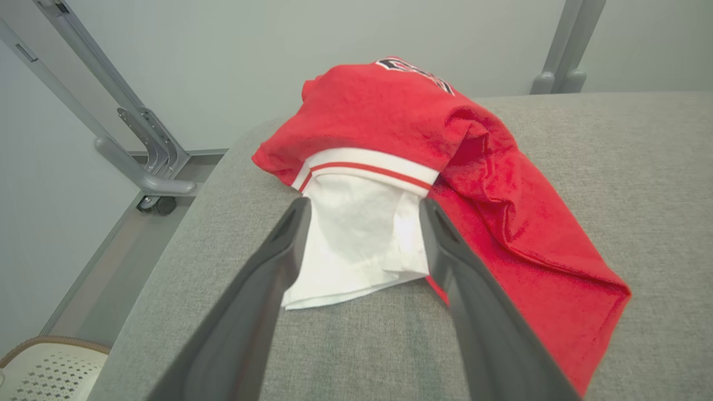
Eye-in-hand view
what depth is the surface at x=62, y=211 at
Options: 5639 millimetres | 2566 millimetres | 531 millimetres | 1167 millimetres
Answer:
531 millimetres
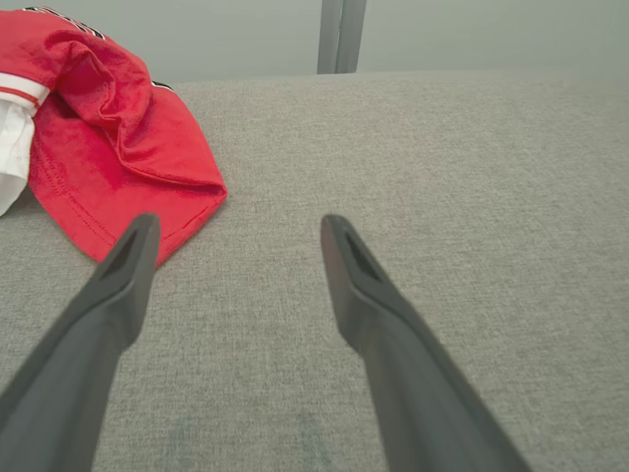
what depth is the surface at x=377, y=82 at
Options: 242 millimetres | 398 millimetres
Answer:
398 millimetres
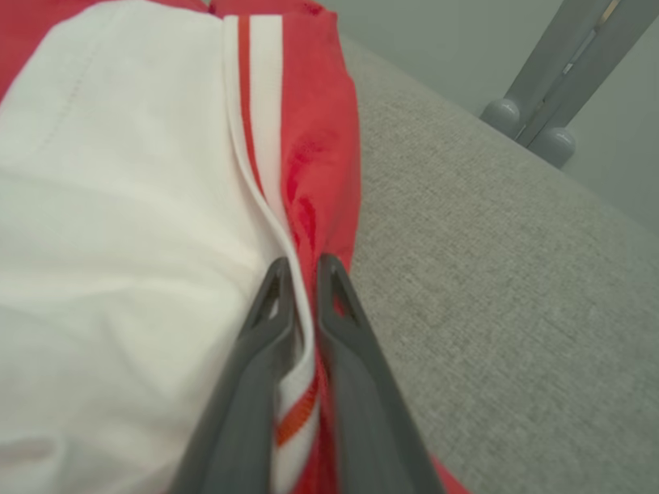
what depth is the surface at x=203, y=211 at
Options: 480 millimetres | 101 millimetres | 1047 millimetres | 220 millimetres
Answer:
101 millimetres
